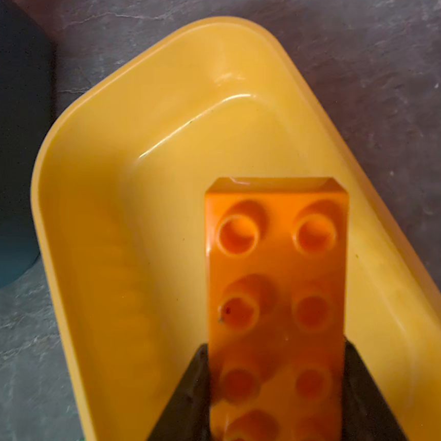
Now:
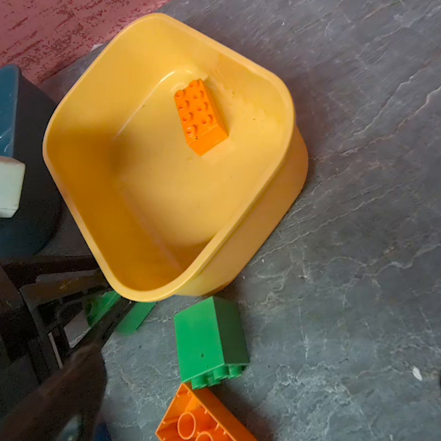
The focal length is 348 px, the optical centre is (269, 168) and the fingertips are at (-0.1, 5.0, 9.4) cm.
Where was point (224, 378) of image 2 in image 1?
out of view
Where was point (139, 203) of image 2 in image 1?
[154, 274]
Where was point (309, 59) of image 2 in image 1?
out of view
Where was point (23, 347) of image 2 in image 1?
out of view
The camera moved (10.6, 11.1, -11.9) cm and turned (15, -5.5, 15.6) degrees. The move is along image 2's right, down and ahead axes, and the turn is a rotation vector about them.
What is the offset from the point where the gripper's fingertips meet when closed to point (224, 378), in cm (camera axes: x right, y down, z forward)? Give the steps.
Same point in image 1: out of view, so can't triangulate
Depth by eye ≈ 20.8 cm
Right of the camera ≈ -2.6 cm
Down from the camera ≈ 11.8 cm
From the fingertips = (right, down, depth) - fingertips = (-2.6, 11.8, 20.8) - (-0.1, 5.0, 9.4) = (-2.5, 6.8, 11.4) cm
Between the fingers? no
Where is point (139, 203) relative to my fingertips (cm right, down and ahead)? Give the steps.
Same point in image 1: (154, 274)
Lens distortion: small
Corrected for the turn = (154, 274) rotated by (-15, 5.5, -15.6) degrees = (226, 407)
Disparity in y = 407 - 203 = 204 px
Pixels from centre = 407 - 168 = 239 px
Depth = (focal length × move down - pixels from centre × move ahead) / disparity = (348 × 11.1 - 239 × (-11.9)) / 204 = (3862.8 - (-2844.1)) / 204 = 6706.9 / 204 = 32.9 cm
Right of the camera ≈ -12.3 cm
Down from the camera ≈ 3.1 cm
From the fingertips = (right, down, depth) - fingertips = (-12.3, 3.1, 32.9) - (-0.1, 5.0, 9.4) = (-12.2, -1.9, 23.5) cm
Between the fingers? no
